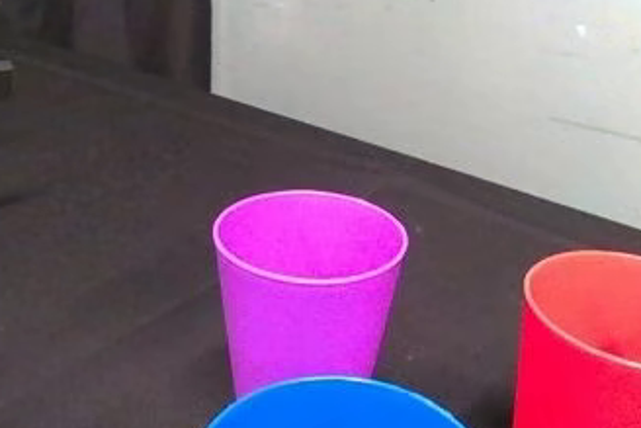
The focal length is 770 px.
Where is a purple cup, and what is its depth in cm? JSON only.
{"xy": [311, 260], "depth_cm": 29.1}
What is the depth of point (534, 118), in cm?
76.7
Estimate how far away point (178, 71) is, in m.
0.955
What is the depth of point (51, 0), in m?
0.879
